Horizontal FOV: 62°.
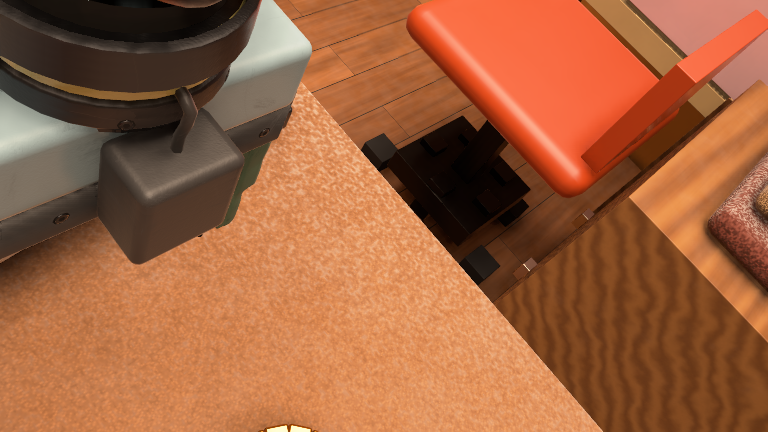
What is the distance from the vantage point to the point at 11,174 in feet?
0.483

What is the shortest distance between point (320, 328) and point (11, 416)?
19.8 centimetres

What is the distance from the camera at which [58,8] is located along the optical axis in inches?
5.02

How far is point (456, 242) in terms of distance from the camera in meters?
1.487

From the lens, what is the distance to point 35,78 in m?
0.140

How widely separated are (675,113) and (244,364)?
46.34 inches

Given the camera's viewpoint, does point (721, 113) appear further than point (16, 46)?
Yes

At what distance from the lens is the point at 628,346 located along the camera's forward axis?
1053 millimetres

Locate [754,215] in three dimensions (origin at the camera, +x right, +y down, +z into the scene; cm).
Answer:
(54.5, -0.1, 94.4)

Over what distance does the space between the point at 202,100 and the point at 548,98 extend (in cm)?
107.1

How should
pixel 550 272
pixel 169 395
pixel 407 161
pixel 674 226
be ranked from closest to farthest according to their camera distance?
1. pixel 169 395
2. pixel 674 226
3. pixel 550 272
4. pixel 407 161

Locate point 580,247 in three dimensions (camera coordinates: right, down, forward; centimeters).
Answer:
(31.7, 5.1, 103.5)

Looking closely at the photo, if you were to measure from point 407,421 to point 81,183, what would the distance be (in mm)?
341

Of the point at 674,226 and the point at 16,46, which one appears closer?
the point at 16,46

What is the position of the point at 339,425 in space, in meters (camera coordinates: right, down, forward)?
(-0.030, 0.143, 0.437)

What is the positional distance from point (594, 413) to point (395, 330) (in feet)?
2.699

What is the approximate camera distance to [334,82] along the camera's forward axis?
175.7 centimetres

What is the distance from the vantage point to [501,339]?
1.728ft

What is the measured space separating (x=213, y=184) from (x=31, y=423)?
0.926ft

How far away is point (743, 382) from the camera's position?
3.071 feet

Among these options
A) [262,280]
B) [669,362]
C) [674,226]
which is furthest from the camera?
[669,362]

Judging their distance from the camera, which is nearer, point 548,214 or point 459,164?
point 459,164

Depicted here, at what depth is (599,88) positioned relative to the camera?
1.241 m
